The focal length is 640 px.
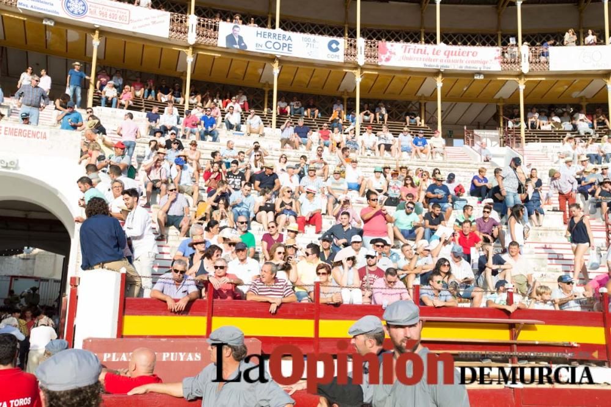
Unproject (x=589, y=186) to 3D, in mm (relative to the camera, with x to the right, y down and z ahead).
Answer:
(6621, -398, 14906)

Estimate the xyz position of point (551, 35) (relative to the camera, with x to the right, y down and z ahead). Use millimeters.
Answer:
(10472, -7181, 27266)

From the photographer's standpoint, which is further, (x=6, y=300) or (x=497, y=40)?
(x=497, y=40)

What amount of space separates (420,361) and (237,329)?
124 cm

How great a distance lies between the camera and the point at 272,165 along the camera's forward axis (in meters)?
13.9

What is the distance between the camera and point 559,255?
1289 centimetres

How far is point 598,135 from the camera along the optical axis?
23.6 m

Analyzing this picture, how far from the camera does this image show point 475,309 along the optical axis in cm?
780

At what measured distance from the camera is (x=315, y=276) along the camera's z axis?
28.2ft

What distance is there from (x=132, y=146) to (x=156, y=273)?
430cm

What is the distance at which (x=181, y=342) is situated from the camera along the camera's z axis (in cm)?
577

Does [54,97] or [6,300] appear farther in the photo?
[54,97]

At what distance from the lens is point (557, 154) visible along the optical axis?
20359 mm

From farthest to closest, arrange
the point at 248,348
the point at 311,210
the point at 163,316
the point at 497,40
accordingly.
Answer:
the point at 497,40 > the point at 311,210 > the point at 163,316 > the point at 248,348

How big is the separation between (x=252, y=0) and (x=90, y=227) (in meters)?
21.0

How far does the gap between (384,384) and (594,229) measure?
1241cm

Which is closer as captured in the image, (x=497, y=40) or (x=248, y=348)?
(x=248, y=348)

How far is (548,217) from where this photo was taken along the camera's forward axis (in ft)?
46.2

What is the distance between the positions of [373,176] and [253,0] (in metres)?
14.2

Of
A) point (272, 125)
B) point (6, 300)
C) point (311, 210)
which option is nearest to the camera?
point (311, 210)

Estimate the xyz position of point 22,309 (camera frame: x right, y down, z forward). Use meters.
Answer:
(-5.85, 2.20, 13.23)

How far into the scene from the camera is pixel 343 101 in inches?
1041

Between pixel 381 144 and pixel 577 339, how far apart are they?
461 inches
